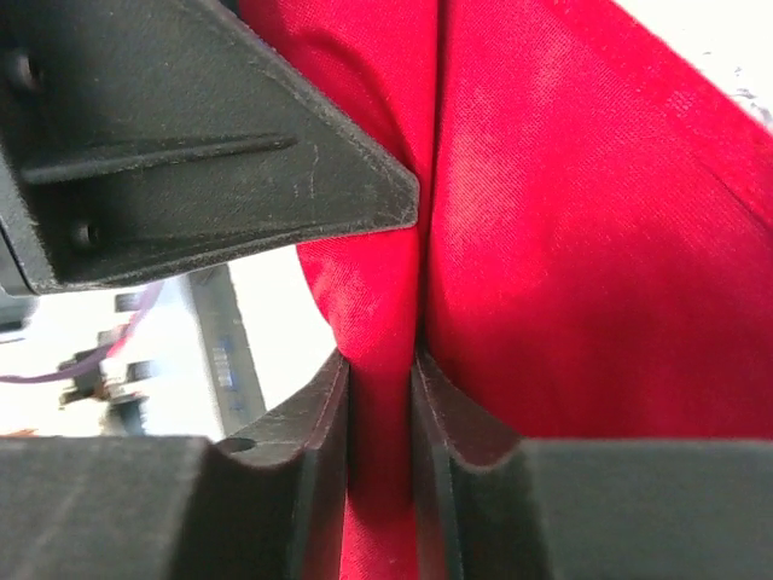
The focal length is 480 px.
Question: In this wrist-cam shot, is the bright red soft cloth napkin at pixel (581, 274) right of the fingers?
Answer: Yes.

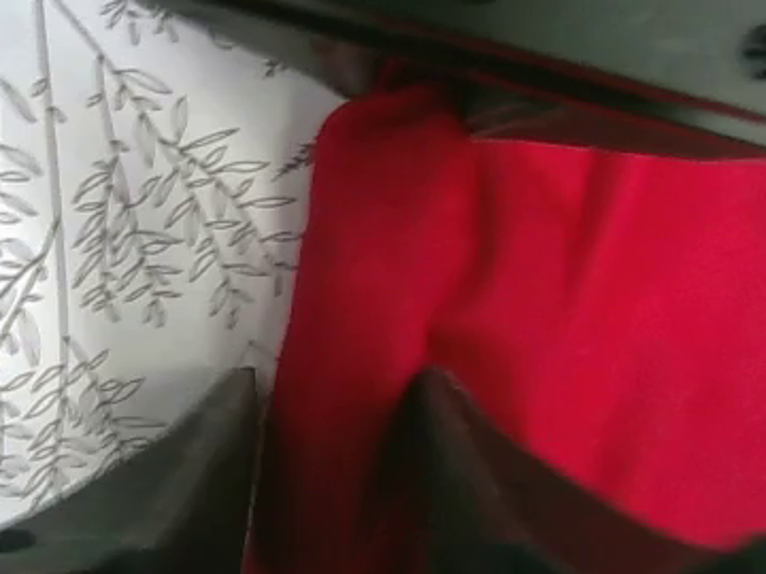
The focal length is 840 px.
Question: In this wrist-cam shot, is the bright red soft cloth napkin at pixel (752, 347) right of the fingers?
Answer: Yes.

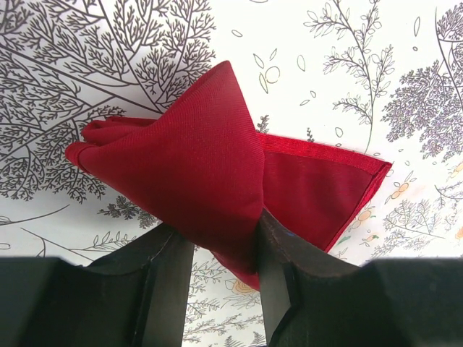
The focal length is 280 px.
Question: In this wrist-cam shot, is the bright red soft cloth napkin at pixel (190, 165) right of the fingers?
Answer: No.

